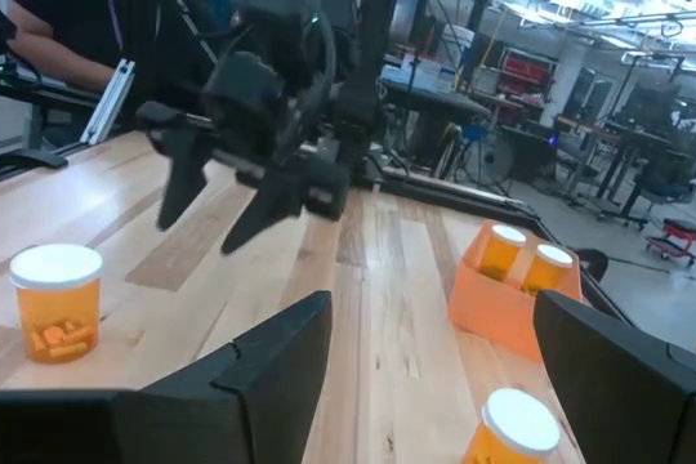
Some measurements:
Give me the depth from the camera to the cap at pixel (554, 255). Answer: Estimated at 51 cm.
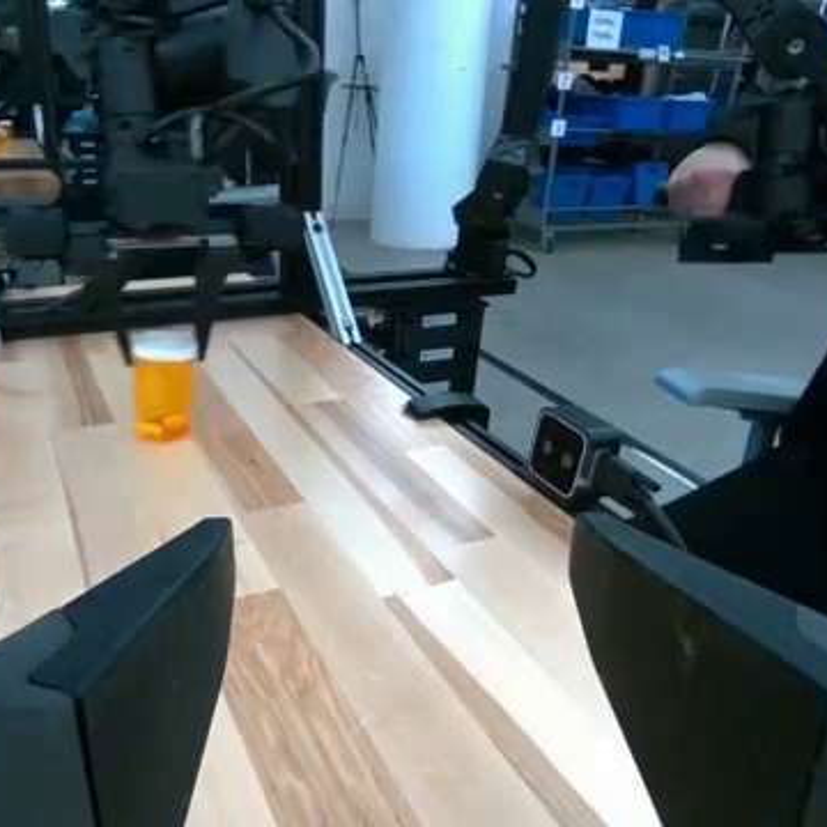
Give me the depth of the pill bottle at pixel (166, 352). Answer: Estimated at 52 cm.
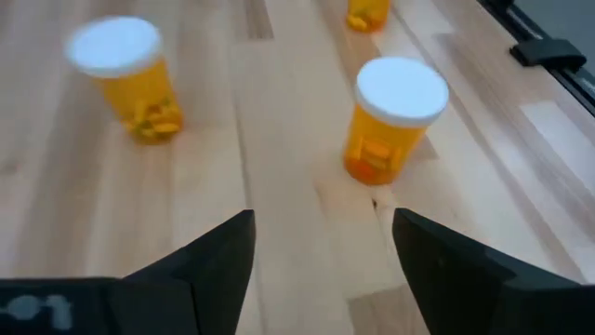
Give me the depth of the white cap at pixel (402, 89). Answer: Estimated at 15 cm.
